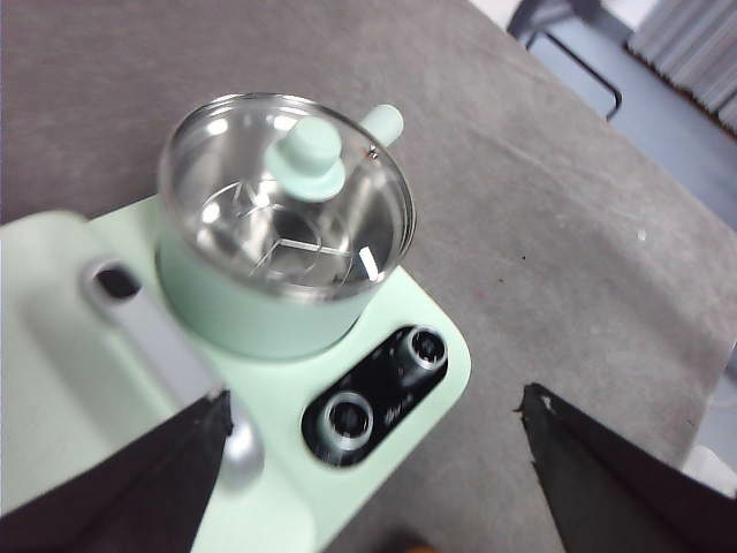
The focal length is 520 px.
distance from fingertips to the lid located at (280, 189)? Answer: ~0.205m
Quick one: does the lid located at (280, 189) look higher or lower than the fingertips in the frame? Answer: higher
